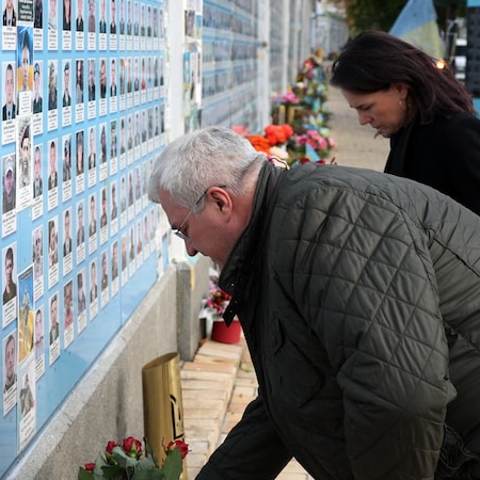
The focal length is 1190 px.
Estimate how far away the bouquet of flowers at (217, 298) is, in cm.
735.5
